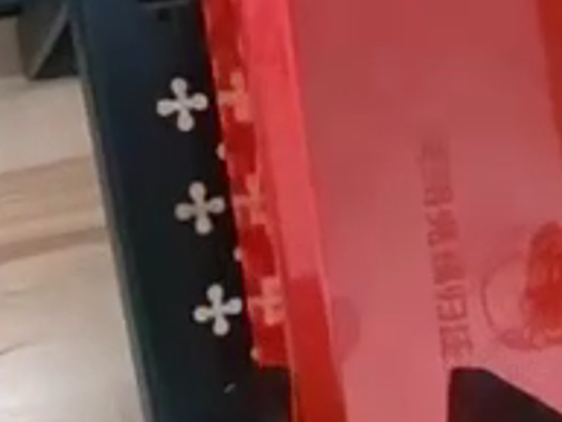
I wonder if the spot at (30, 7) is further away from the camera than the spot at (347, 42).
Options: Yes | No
Yes
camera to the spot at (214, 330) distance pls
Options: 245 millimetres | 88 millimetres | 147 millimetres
147 millimetres
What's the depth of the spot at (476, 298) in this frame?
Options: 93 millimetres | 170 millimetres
170 millimetres
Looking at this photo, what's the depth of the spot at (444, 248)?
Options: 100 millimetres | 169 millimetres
169 millimetres
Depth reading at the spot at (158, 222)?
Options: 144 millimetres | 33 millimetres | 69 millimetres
144 millimetres
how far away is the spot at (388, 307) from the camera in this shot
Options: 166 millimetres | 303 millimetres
166 millimetres
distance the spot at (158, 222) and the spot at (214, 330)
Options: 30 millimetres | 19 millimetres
19 millimetres
